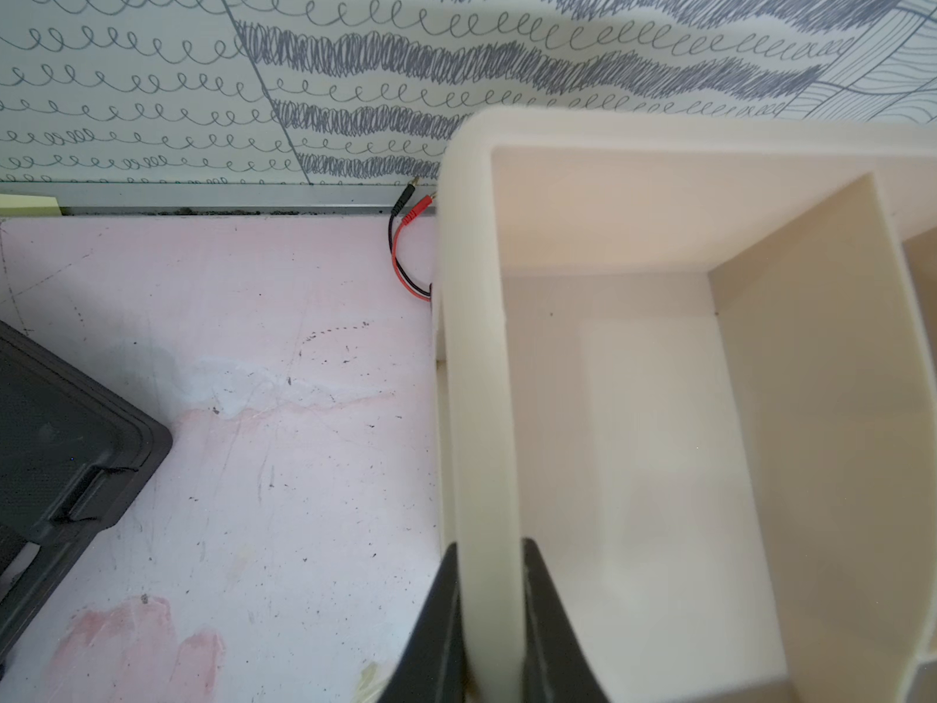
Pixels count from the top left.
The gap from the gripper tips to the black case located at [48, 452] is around 298 millimetres.
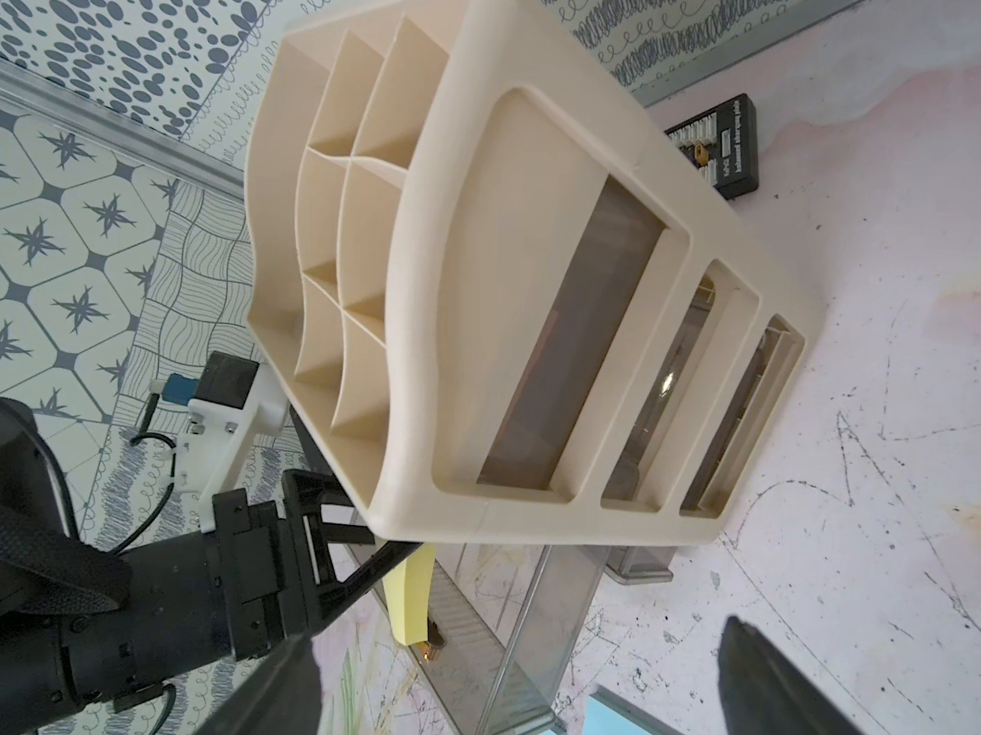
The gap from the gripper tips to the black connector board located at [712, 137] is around 389 millimetres.
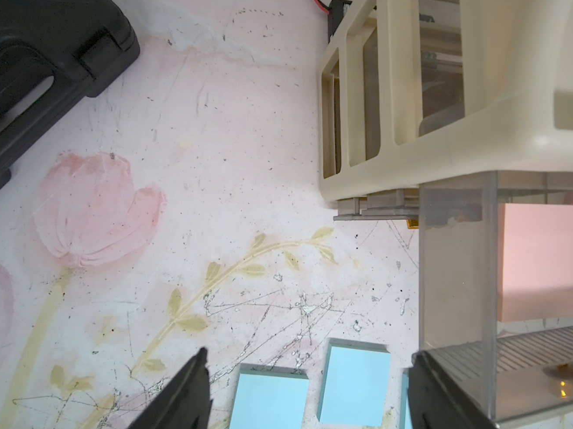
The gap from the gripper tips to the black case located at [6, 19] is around 321 millimetres.
